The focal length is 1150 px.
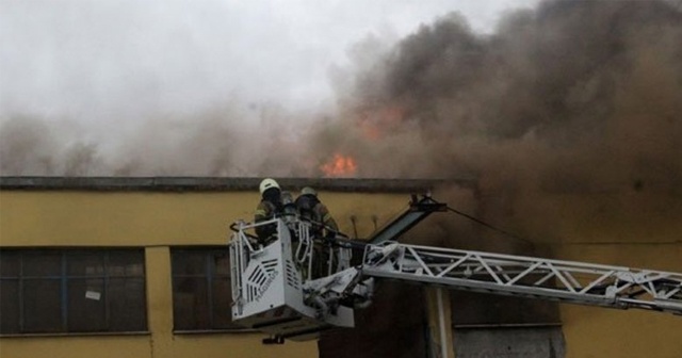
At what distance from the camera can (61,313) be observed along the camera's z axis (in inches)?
699

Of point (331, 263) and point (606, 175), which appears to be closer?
point (331, 263)

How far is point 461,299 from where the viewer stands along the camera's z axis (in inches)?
755

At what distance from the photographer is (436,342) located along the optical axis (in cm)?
1894

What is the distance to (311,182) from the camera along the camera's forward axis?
757 inches

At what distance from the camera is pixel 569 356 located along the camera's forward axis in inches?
755

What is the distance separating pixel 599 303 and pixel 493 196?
5865mm

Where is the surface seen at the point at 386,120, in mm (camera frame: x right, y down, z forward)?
(864, -1108, 21969)

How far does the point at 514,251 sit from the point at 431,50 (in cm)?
520

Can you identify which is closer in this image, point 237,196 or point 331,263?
point 331,263

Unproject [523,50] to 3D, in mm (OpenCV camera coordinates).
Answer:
(3443, -2419, 21688)

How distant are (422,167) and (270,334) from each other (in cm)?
564

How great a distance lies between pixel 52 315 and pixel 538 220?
8133 mm

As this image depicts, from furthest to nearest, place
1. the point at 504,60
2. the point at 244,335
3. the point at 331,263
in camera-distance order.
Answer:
the point at 504,60 > the point at 244,335 > the point at 331,263

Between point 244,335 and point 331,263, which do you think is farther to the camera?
point 244,335

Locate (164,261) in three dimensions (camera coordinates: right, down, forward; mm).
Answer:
(-2805, 1314, 18312)

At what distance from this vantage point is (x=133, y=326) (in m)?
18.0

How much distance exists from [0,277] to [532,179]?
881 centimetres

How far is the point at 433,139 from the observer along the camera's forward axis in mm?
20656

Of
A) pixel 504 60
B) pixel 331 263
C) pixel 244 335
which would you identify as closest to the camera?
pixel 331 263

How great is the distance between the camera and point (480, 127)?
20516mm

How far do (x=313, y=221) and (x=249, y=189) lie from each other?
379 cm

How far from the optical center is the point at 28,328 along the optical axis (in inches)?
691
